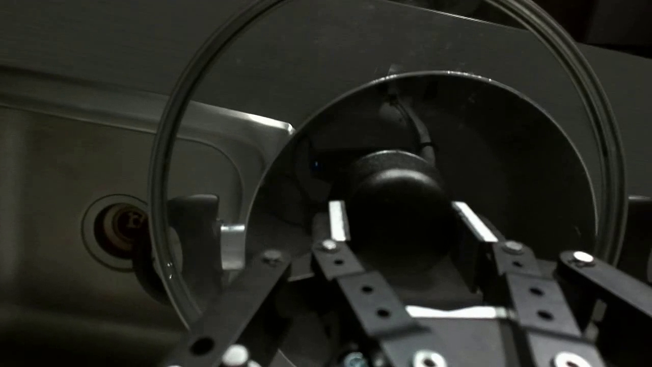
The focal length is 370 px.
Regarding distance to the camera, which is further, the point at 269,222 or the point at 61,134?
the point at 61,134

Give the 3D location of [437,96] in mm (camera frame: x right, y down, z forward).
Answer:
(60, -48, 204)

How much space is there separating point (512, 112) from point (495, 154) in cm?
2.5

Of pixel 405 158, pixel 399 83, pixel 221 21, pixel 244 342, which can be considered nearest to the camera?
pixel 244 342

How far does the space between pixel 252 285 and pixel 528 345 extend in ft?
0.22

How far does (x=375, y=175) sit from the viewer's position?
151 millimetres

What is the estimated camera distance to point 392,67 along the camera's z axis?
1.092ft

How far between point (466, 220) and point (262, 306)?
0.09m

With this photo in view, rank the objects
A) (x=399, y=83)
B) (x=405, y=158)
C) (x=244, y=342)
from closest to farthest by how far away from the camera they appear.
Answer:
(x=244, y=342) → (x=405, y=158) → (x=399, y=83)

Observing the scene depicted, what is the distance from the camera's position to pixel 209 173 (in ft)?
1.15

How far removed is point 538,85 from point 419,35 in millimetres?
119

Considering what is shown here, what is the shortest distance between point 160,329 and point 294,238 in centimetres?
43.1

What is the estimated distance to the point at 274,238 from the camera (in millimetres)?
212

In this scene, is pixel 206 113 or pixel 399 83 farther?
pixel 206 113

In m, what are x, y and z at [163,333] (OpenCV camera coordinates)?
(-0.236, 0.213, 0.538)

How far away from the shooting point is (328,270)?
4.45 inches

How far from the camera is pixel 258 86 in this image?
333 millimetres

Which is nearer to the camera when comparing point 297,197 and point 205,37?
point 297,197

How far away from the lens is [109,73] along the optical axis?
32.6 cm

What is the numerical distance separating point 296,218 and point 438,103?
3.97 inches

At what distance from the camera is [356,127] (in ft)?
0.67

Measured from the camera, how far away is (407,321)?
0.279 feet

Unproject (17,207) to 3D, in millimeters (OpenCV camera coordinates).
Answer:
(-326, 23, 393)
